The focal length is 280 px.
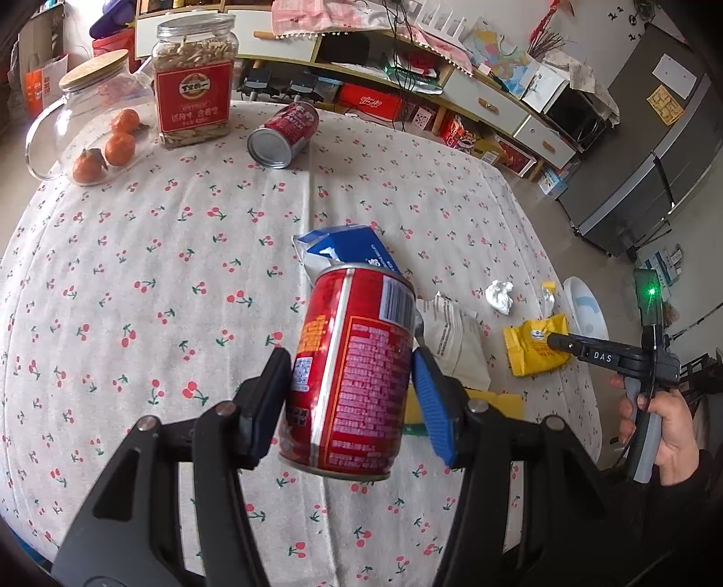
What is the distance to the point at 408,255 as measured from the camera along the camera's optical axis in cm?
27.2

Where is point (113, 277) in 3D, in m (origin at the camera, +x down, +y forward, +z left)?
(-0.006, 0.163, 0.190)

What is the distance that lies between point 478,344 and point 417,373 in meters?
0.128

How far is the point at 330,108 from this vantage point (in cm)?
100.4

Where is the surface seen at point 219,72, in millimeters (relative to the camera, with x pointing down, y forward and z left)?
(-214, 196, 131)

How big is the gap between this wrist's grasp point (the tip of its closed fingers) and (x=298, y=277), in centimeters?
10.2

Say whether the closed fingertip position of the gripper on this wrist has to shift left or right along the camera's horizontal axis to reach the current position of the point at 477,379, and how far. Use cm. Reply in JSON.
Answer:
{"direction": "right", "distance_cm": 9.6}

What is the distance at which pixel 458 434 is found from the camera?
0.213 feet

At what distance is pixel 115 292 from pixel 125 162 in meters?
0.164

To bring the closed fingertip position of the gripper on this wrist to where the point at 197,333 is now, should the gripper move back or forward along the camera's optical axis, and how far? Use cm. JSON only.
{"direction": "forward", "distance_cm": 4.0}

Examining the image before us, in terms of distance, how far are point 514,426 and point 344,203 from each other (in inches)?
10.00

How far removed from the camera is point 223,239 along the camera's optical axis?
0.696 ft

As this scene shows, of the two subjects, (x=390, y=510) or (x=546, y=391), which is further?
(x=546, y=391)

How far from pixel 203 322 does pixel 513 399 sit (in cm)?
22.4

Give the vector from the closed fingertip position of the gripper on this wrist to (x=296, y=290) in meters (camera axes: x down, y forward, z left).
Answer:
(-0.030, 0.080, 0.041)

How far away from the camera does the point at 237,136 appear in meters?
0.278

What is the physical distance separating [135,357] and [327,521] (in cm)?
17.0

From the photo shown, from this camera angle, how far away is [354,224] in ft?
0.824

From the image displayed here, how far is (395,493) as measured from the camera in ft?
0.517

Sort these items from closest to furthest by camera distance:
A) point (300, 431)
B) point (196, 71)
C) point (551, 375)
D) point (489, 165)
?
point (300, 431) < point (196, 71) < point (551, 375) < point (489, 165)

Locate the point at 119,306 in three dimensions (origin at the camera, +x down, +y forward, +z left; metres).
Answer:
(0.017, 0.156, 0.174)

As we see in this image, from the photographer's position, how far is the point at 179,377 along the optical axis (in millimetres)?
152

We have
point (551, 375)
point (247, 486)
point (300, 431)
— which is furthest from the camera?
point (551, 375)

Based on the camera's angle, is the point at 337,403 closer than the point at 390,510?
Yes

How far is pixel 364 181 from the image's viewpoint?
0.306 m

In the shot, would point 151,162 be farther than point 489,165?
No

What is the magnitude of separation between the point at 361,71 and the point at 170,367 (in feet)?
3.803
